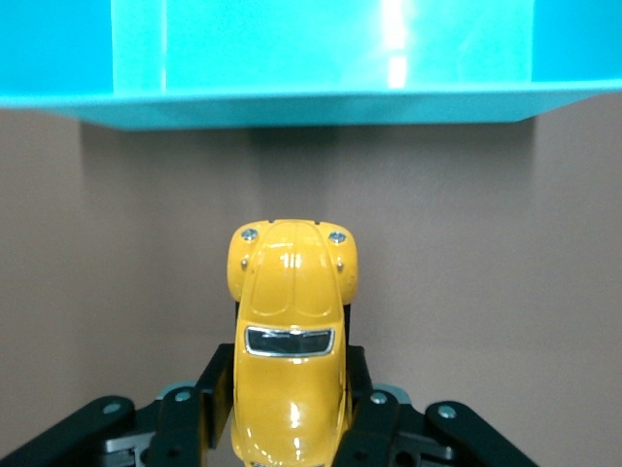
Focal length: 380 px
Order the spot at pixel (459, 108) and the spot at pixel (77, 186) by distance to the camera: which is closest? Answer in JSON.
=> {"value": "spot at pixel (459, 108)"}
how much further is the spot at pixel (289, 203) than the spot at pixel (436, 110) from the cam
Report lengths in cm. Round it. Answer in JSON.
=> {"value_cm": 6}
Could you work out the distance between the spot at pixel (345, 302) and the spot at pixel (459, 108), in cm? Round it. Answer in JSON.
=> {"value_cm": 15}
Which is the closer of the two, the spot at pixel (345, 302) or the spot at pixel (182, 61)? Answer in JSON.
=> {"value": "spot at pixel (345, 302)"}
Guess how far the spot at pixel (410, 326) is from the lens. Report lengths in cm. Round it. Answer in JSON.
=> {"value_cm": 28}
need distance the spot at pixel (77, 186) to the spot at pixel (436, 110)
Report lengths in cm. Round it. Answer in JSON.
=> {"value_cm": 27}
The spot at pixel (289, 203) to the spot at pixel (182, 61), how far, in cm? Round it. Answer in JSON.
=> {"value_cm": 14}
